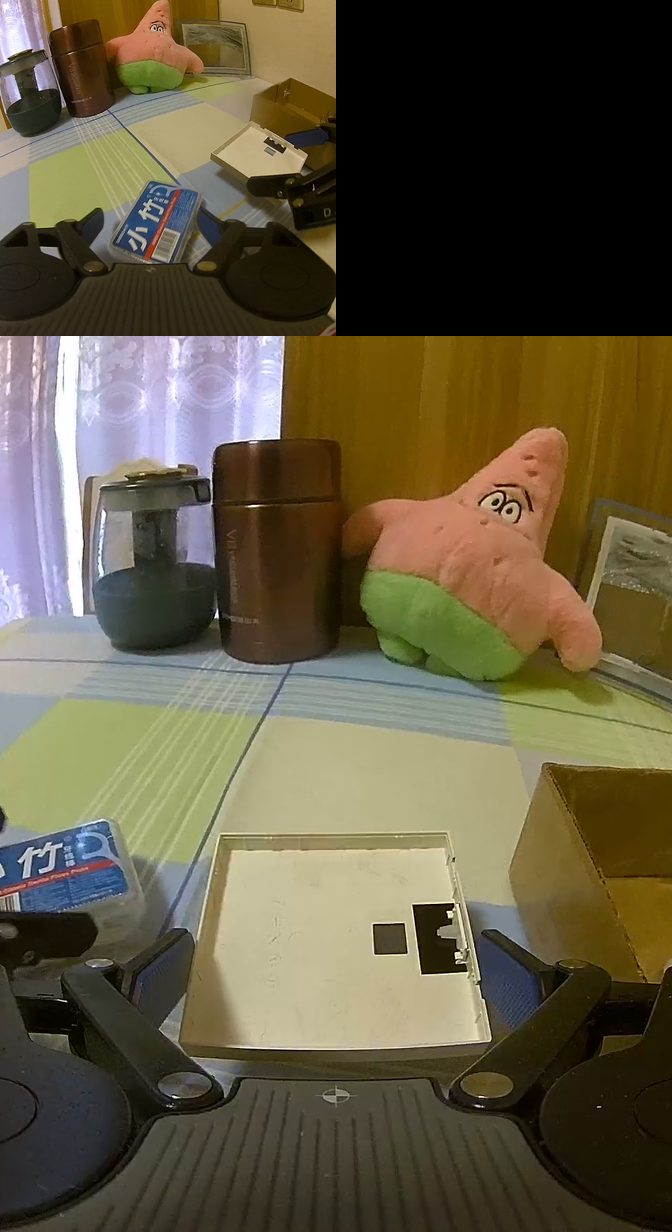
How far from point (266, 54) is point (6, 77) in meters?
0.649 m
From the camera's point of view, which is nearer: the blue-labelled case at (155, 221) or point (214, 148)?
the blue-labelled case at (155, 221)
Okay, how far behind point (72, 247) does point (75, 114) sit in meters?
0.277 m
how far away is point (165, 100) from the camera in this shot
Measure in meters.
0.379 m
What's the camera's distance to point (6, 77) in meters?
0.224 m
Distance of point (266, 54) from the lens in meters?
0.443 m
